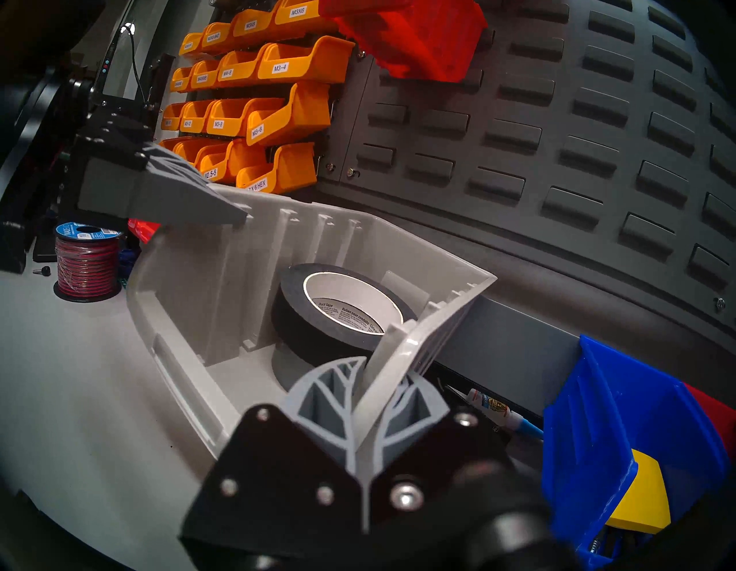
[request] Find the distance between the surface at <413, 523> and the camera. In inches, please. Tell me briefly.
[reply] From the lens, the surface at <413, 523> is about 1.7 inches away.
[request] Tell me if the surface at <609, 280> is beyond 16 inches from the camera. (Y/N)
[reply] N
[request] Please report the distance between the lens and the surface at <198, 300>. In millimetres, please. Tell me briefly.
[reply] From the viewpoint of this photo, the surface at <198, 300> is 167 millimetres away.
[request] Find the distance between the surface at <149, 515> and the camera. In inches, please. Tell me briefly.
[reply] In camera coordinates, the surface at <149, 515> has a depth of 5.3 inches.
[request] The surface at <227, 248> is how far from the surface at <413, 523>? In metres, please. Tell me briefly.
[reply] The distance from the surface at <413, 523> to the surface at <227, 248> is 0.171 metres.
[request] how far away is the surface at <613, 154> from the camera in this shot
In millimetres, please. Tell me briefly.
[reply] Seen from the camera, the surface at <613, 154> lies at a depth of 206 millimetres.
